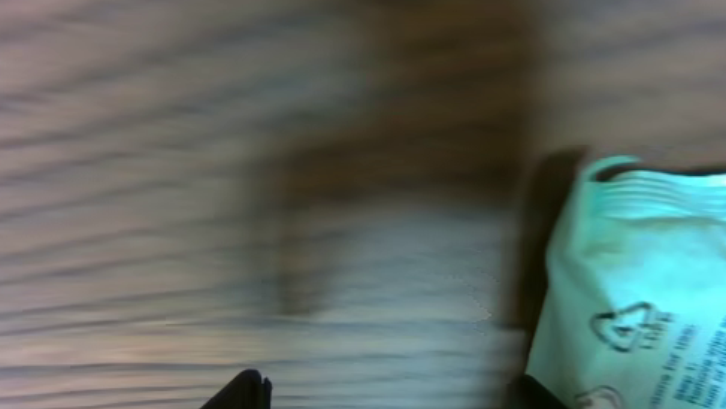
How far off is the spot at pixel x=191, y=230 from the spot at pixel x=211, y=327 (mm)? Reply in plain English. Roughly 25 mm in a straight line.
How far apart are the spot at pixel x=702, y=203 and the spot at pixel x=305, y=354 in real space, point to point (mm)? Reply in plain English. I'd say 89 mm.
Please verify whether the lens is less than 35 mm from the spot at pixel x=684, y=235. no
